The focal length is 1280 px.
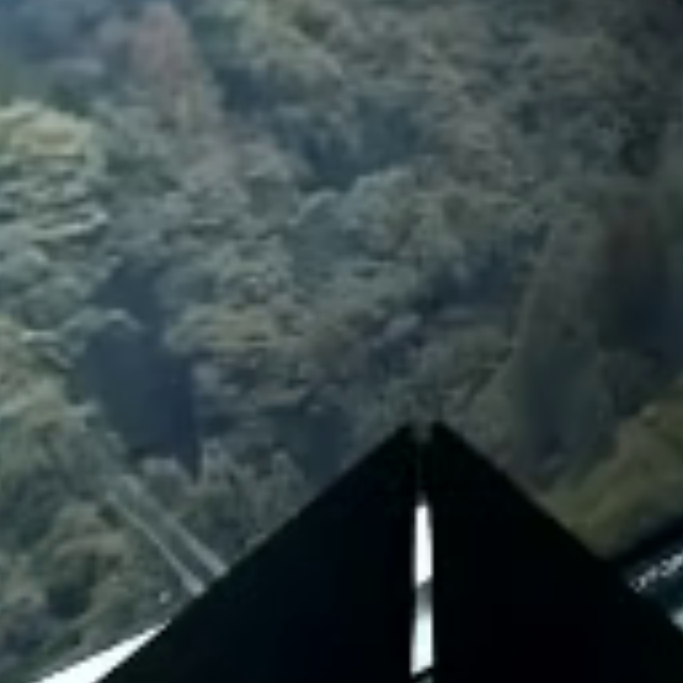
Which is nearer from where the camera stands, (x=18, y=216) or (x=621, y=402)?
(x=18, y=216)

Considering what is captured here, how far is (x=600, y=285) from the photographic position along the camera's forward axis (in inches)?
14.61

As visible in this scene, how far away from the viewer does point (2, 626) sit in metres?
0.304

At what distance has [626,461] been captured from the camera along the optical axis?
394mm

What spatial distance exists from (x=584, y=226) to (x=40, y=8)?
165 millimetres

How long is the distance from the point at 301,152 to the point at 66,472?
0.094 m

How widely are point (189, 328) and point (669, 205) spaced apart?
0.509ft

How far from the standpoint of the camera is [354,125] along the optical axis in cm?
31.8

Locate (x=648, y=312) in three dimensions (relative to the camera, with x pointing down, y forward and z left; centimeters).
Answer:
(-0.9, 38.4, -9.2)

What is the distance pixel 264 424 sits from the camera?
32.6 centimetres

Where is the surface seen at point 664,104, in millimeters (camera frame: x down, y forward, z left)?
(-69, 368, -94)

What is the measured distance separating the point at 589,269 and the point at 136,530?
14.8 cm

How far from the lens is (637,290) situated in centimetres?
37.9

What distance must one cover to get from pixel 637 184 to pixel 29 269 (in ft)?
0.586

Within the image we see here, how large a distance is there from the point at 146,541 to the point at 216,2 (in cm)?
13.0

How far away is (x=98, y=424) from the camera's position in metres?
0.304

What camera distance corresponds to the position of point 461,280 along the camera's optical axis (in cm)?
34.6

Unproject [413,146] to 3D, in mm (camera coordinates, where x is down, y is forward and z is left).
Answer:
(-50, 328, -19)

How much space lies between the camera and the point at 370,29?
0.314 m
